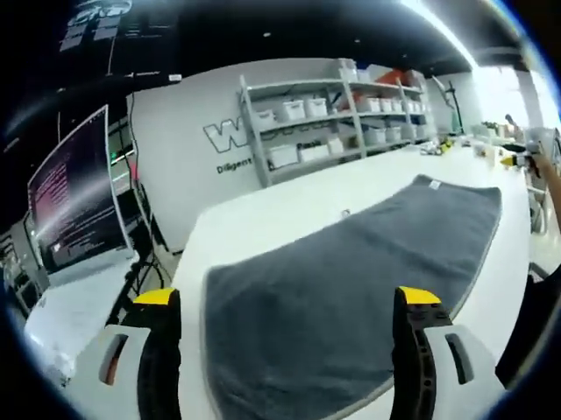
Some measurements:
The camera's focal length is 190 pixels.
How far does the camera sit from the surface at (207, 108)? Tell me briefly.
Close to 227 centimetres.

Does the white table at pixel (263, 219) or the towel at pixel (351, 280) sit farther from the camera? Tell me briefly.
The white table is the more distant one.

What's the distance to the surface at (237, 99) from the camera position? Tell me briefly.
It's about 239 centimetres away.

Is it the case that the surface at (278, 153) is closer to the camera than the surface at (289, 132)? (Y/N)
Y

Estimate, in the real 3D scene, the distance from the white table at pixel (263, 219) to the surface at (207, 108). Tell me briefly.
Just about 247 centimetres.

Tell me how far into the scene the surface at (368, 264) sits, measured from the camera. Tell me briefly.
It's about 27 centimetres away.

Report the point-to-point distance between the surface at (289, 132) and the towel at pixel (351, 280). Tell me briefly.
283 centimetres or so.

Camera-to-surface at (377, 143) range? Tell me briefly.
The depth is 279 centimetres.

